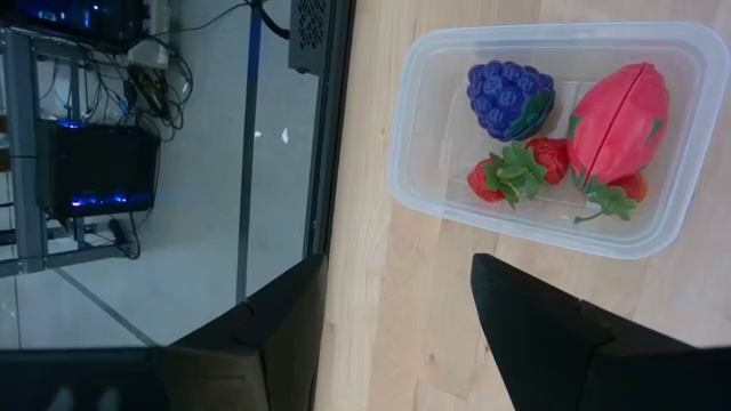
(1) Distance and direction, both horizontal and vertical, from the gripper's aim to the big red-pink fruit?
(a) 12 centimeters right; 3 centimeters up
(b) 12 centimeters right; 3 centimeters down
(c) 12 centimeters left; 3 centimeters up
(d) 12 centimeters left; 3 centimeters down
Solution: a
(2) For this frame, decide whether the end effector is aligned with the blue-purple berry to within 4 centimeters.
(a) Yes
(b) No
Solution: b
